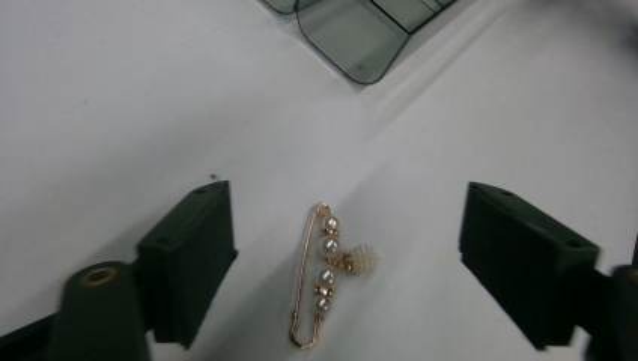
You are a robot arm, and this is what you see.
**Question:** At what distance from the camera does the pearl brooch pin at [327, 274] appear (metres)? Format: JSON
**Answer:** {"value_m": 0.132}

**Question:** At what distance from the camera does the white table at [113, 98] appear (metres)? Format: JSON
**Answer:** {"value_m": 0.140}

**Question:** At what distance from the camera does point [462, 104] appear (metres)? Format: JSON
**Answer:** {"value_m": 0.206}

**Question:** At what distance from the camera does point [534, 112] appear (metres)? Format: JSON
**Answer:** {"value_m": 0.226}

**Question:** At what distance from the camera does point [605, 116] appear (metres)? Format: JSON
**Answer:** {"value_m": 0.250}

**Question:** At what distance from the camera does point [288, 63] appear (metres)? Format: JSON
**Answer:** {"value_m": 0.176}

